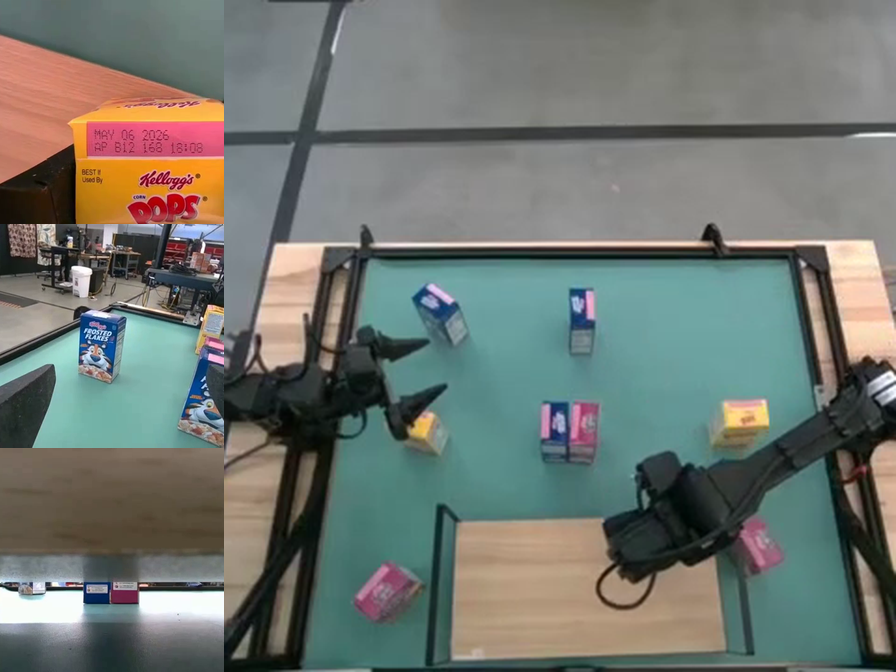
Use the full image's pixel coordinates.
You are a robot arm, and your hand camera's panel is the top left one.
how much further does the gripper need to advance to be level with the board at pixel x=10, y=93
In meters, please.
0.095 meters.
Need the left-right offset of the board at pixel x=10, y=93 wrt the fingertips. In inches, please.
5.4 inches left.
